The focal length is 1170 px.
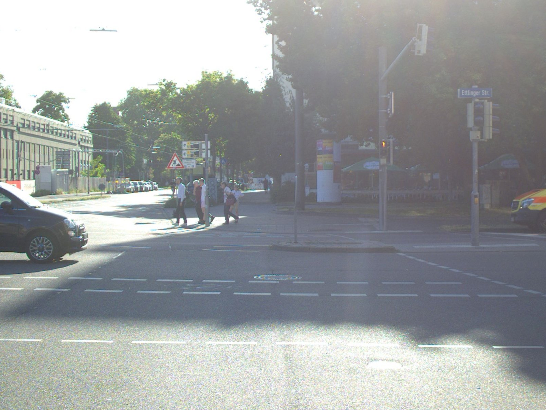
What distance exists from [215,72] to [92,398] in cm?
7050

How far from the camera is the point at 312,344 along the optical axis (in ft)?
38.1

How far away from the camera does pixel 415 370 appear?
9.98 metres

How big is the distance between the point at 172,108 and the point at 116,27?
907 inches

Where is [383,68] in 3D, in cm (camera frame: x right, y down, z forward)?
(430, -530, 4562)

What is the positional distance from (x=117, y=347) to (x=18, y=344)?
0.99 meters

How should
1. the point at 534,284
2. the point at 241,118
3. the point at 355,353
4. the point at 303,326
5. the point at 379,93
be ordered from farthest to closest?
the point at 241,118 > the point at 379,93 > the point at 534,284 > the point at 303,326 > the point at 355,353

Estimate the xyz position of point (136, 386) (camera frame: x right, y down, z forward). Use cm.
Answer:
(-105, 139, 903)

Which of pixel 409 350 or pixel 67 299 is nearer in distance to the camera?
pixel 409 350

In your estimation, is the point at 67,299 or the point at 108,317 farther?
the point at 67,299

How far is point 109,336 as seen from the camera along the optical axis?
11.9 metres

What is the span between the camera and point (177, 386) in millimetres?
9074

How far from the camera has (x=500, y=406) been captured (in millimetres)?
8567

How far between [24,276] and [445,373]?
10306 millimetres

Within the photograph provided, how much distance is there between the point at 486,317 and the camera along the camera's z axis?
45.8ft

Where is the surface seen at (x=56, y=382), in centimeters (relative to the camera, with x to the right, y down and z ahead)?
(-169, 138, 915)

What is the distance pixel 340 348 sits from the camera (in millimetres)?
11232

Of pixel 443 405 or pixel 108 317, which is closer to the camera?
pixel 443 405

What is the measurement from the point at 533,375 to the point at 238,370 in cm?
250

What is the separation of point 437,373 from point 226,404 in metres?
2.30

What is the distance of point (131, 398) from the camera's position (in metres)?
8.49

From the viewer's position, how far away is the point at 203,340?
39.0 feet

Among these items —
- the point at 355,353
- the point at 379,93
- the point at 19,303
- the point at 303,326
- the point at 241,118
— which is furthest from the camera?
the point at 241,118
